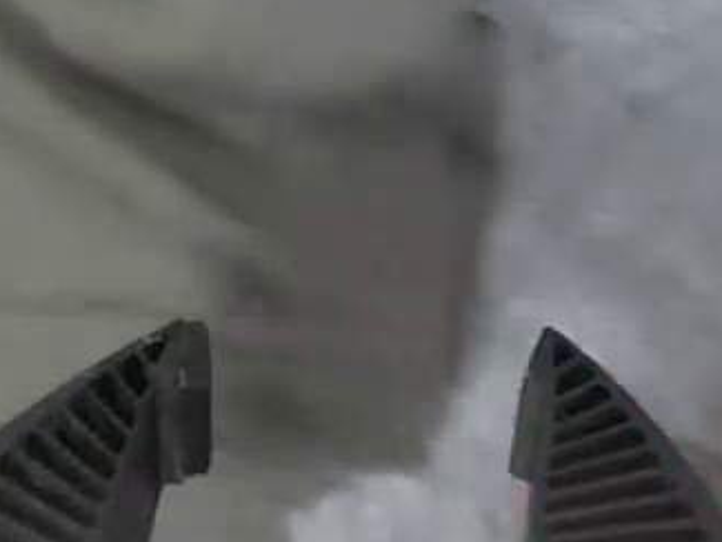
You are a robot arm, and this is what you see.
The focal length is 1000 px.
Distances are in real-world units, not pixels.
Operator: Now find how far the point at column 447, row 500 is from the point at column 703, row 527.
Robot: about 99 mm
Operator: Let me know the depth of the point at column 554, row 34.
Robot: about 177 mm
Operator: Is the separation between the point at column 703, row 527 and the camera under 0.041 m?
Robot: no
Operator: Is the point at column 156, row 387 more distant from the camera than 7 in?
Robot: no
